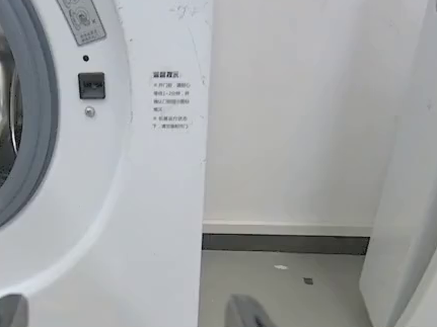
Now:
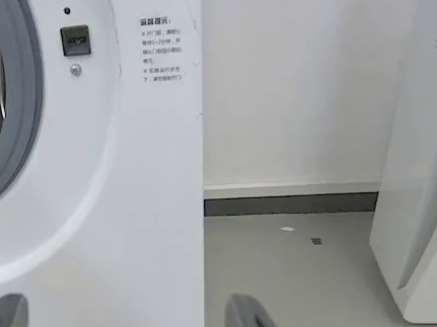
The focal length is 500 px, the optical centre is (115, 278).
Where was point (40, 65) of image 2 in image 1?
[56, 103]
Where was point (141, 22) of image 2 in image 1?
[154, 75]
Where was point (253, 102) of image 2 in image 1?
[255, 144]
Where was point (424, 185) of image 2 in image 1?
[413, 235]
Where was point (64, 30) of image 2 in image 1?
[81, 75]
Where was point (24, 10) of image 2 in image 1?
[45, 52]
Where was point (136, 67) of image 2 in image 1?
[146, 114]
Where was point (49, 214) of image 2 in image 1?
[54, 241]
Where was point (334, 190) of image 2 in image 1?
[327, 233]
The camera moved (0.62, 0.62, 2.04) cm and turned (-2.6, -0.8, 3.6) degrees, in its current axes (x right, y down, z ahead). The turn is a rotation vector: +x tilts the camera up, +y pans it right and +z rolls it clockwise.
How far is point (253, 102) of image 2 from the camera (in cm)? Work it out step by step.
In image 1: (255, 144)
Lens distortion: small
Corrected for the turn = (255, 144) rotated by (2.6, 0.8, -3.6) degrees = (255, 110)
Disparity in y = 110 − 102 = 8 px, too small to triangulate
Depth ≈ 88.3 cm
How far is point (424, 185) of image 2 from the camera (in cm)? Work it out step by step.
In image 1: (413, 235)
Lens distortion: small
Corrected for the turn = (413, 235) rotated by (2.6, 0.8, -3.6) degrees = (420, 192)
Disparity in y = 192 − 185 = 7 px, too small to triangulate
Depth ≈ 64.3 cm
